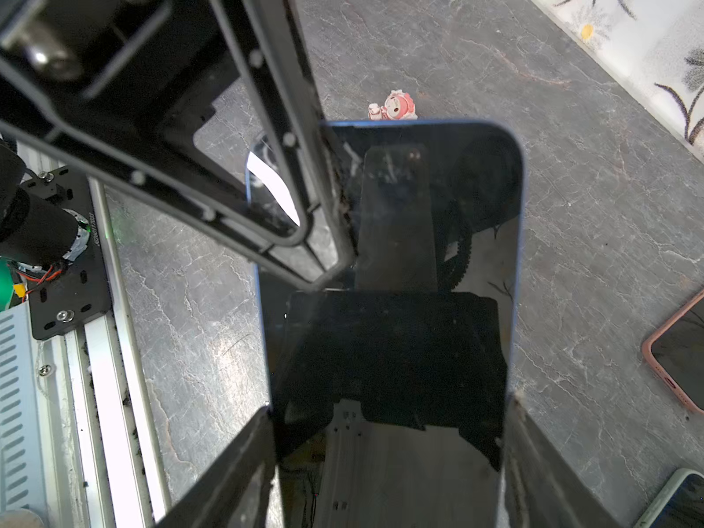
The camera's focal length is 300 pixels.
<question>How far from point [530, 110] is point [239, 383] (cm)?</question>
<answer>48.7 centimetres</answer>
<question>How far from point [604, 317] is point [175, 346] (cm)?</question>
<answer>45.5 centimetres</answer>
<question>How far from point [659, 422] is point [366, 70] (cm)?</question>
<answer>53.0 centimetres</answer>
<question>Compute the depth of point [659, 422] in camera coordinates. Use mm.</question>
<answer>261 millimetres</answer>
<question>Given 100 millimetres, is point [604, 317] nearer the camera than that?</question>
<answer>No</answer>
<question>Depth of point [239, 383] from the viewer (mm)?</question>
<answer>315 millimetres</answer>
